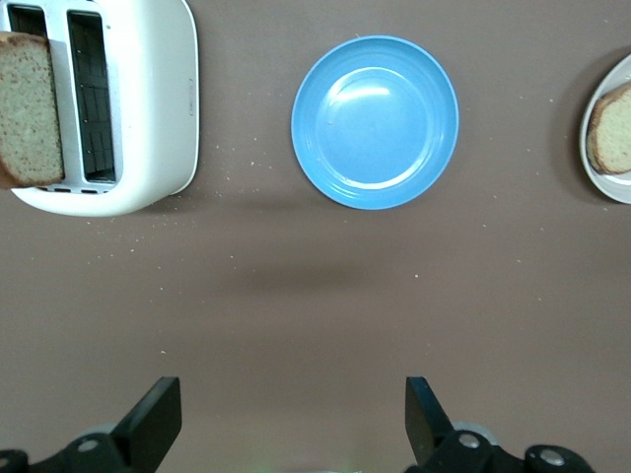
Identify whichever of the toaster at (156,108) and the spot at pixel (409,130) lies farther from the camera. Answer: the spot at pixel (409,130)
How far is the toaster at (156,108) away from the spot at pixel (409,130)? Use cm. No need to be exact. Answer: 29 centimeters
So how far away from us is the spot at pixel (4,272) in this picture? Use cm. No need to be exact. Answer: 50 centimeters
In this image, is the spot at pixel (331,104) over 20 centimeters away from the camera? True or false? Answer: true
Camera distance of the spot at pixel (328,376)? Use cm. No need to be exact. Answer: 58 centimeters
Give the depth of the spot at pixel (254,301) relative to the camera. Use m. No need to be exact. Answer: 0.54 meters
